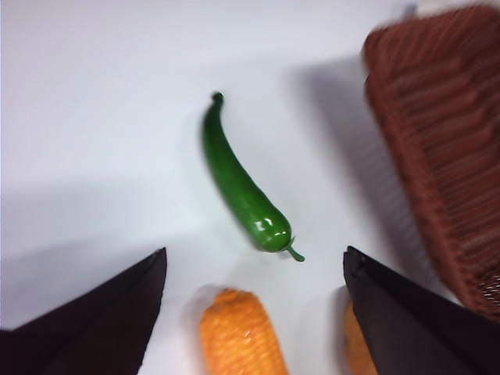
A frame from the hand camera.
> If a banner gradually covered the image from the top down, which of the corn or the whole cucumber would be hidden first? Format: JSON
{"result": "the whole cucumber"}
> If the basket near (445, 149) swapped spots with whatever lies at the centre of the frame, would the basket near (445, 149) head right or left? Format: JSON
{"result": "left"}
